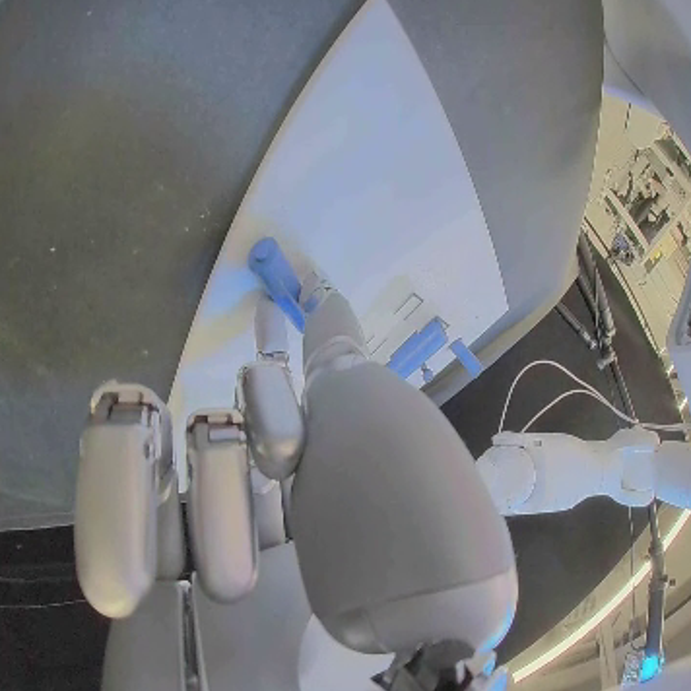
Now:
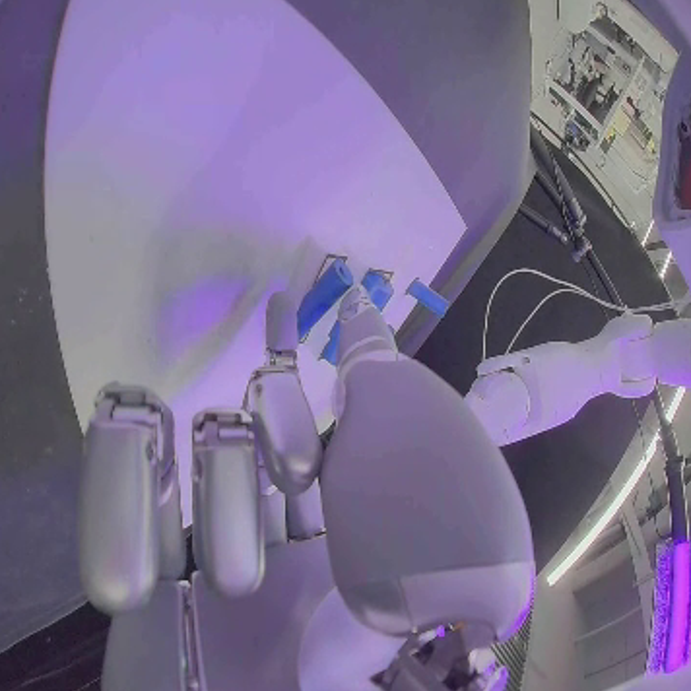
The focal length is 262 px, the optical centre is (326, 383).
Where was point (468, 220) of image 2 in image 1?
[512, 300]
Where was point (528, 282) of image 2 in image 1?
[553, 375]
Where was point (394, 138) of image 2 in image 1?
[477, 221]
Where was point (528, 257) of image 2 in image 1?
[557, 352]
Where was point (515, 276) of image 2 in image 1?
[542, 366]
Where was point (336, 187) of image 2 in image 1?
[431, 243]
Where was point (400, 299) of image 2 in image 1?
[444, 352]
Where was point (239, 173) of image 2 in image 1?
[380, 209]
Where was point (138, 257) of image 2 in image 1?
[298, 233]
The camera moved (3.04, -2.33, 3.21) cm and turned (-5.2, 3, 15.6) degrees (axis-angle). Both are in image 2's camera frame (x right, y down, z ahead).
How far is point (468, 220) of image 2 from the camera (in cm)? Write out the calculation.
Match in image 1: (512, 300)
Lens distortion: too large to triangulate
Estimated depth ≈ 28.1 cm
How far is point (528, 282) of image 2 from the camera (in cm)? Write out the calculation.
Match in image 1: (553, 375)
Lens distortion: too large to triangulate
Estimated depth ≈ 56.8 cm
